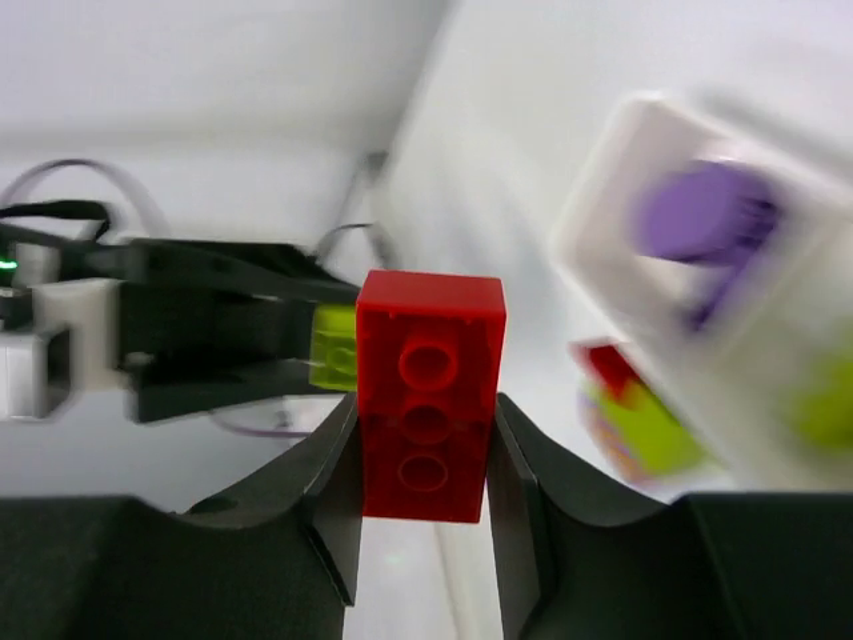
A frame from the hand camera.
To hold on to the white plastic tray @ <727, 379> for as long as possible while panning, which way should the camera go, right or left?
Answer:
Right.
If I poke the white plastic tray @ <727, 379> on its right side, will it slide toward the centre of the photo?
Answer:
Yes.
